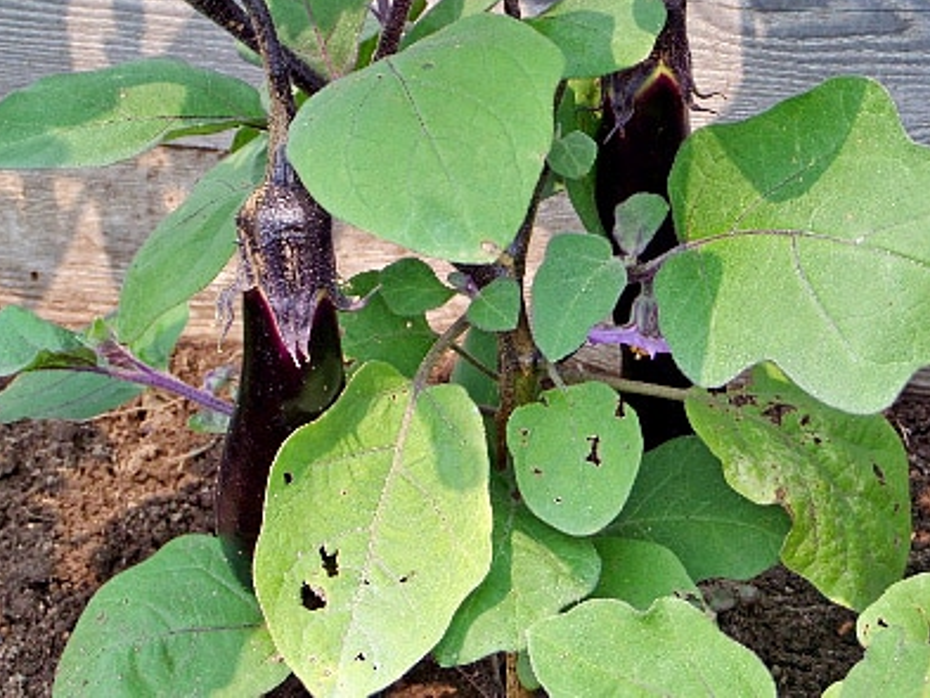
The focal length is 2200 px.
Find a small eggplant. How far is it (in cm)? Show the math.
Location: (278, 349)
Endpoints: (244, 580), (282, 145)
Span in pixels = sqrt((282 - 244)**2 + (580 - 145)**2) = 437 px
Physical span ~ 18.3 cm
Depth = focal length * physical span / span in pixels = 2200 * 18.3 / 437 = 92.1 cm
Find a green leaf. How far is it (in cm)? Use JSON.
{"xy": [841, 249], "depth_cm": 90.4}
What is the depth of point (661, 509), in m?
1.057
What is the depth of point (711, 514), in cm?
104.6
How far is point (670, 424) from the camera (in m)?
1.120
